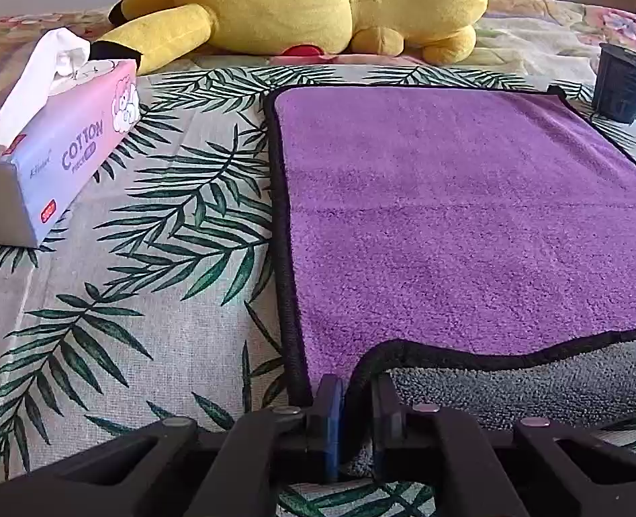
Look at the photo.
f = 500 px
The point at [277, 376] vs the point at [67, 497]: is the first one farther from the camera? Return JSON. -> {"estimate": true}
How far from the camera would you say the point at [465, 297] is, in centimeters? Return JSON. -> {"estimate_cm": 21.5}
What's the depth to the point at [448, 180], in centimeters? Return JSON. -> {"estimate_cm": 28.8}
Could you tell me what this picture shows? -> A black gripper is at the folded-over corner of a purple and grey towel on a leaf-print cloth, with a pack of tissues, a yellow plush toy and a dark object around it.
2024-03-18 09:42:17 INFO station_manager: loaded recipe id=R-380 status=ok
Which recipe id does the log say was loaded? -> R-380
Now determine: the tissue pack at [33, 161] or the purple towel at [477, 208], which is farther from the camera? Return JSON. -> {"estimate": "purple towel"}
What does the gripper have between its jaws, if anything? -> The dark-edged corner of a towel
